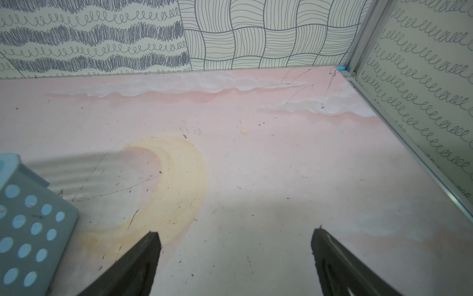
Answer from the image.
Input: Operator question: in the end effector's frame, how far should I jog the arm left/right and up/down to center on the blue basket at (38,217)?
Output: 15.9 centimeters left, then 2.1 centimeters down
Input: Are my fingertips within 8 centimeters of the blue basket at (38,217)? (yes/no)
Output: No
